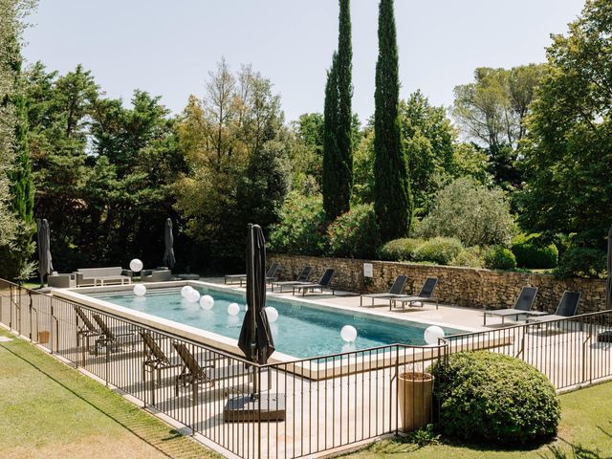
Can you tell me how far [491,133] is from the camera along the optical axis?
48625 mm

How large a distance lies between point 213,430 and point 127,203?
83.0 ft

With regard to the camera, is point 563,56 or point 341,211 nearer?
point 563,56

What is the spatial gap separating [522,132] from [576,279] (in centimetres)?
3649

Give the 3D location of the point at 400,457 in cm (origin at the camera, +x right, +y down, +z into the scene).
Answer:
(105, 254, 611)

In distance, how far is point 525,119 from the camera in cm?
1948

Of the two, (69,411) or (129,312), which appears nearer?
(69,411)

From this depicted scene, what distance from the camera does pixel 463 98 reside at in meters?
51.0

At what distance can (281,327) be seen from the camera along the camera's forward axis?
51.4 feet

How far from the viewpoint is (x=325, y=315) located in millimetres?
17156

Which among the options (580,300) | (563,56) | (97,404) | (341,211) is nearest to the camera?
(97,404)

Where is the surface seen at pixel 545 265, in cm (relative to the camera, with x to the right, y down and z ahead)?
(1102, 165, 2522)

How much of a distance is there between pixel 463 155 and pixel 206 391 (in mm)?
30702

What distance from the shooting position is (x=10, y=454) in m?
6.36

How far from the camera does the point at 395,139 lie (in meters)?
23.1

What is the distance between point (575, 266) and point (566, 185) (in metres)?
2.63

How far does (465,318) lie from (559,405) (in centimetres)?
851

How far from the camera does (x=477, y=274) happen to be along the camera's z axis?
1738cm

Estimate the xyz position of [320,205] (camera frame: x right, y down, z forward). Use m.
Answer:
(0.74, -1.21, 27.22)

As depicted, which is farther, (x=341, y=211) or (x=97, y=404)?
(x=341, y=211)

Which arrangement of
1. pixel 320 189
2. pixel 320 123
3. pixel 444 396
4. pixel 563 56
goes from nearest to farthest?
pixel 444 396, pixel 563 56, pixel 320 189, pixel 320 123

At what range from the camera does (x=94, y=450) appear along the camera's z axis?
644 centimetres

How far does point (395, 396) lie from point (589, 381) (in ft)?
12.0
